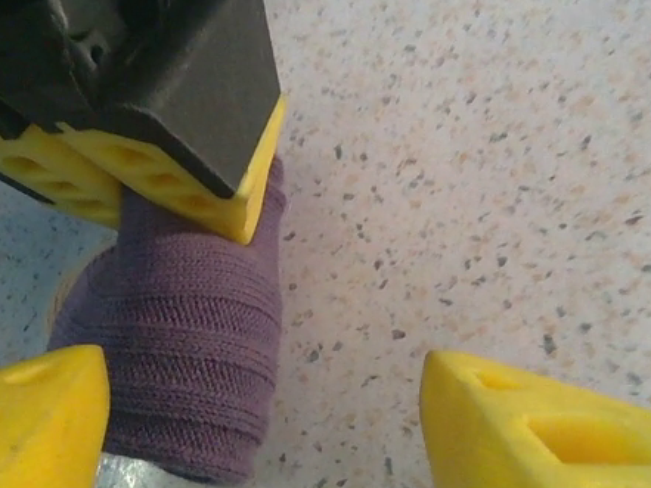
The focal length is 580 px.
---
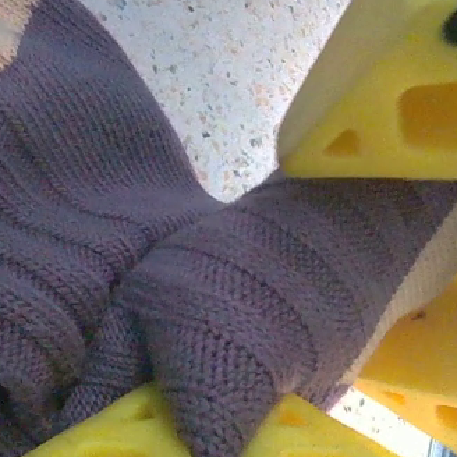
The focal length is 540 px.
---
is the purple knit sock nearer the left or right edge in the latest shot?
left
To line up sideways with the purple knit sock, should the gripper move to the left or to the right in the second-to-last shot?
left
